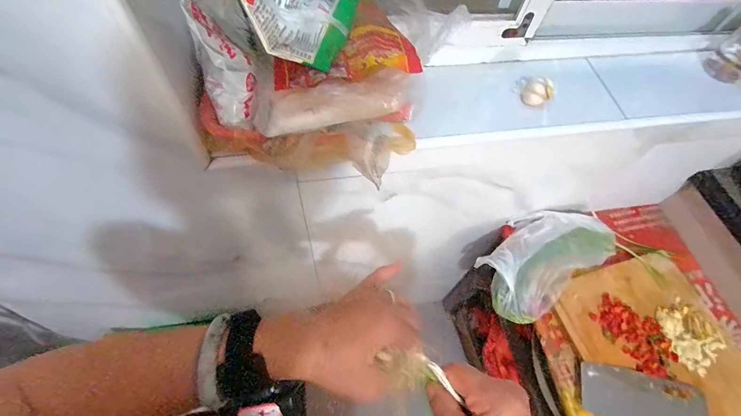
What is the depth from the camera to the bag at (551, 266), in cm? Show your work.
Edges: (496, 312), (601, 221)
True size across the line of sight: about 29.2 cm
Apparent size = sqrt((601 - 496)^2 + (312 - 221)^2) = 139 px
Focal length: about 340 px
Depth = focal length * true size / apparent size = 340 * 29.2 / 139 = 71.4 cm
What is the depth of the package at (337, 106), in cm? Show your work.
Edges: (256, 118), (414, 85)
True size across the line of sight: about 17.2 cm
Apparent size = sqrt((414 - 256)^2 + (118 - 85)^2) = 161 px
Depth = focal length * true size / apparent size = 340 * 17.2 / 161 = 36.3 cm
